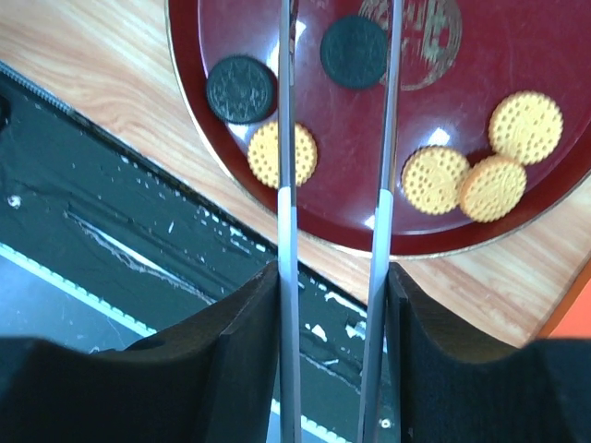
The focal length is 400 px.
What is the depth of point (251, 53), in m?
0.266
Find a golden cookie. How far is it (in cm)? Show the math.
Position in the image: (526, 120)
Edges: (494, 112), (558, 140)
Apparent size = sqrt((558 - 494)^2 + (140 - 112)^2) = 70 px
True size: about 4.9 cm
Depth = focal length * true size / apparent size = 400 * 4.9 / 70 = 28.0 cm
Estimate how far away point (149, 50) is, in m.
0.272
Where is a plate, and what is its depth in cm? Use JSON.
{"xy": [571, 50], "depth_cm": 26.3}
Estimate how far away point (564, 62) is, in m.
0.265
